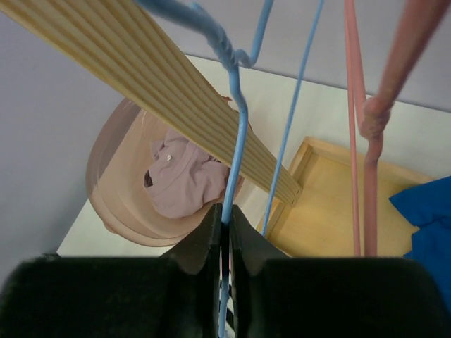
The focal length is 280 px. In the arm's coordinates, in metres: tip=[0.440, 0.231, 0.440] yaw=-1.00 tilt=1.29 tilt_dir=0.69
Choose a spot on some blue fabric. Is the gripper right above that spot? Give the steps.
Blue fabric: at (425, 203)
Spot straight below the gripper: (317, 263)
Gap right in the picture ≈ 0.182 m
Gap up in the picture ≈ 0.082 m
Picture right, in the arm's axes = (cos(yaw), sin(yaw)) = (cos(-1.00), sin(-1.00)) = (0.540, -0.841)
Picture up, in the arm's axes = (-sin(yaw), cos(yaw)) = (0.841, 0.540)
Move = gap right × picture right + gap up × picture up = 0.182 × (0.540, -0.841) + 0.082 × (0.841, 0.540) = (0.167, -0.109) m
Goal = tip + move = (0.440, 0.231) + (0.167, -0.109) = (0.607, 0.122) m
Distance to move = √(0.167² + (-0.109)²) = 0.199 m
Lined up (within 0.02 m)? 0.199 ≥ 0.02, so no
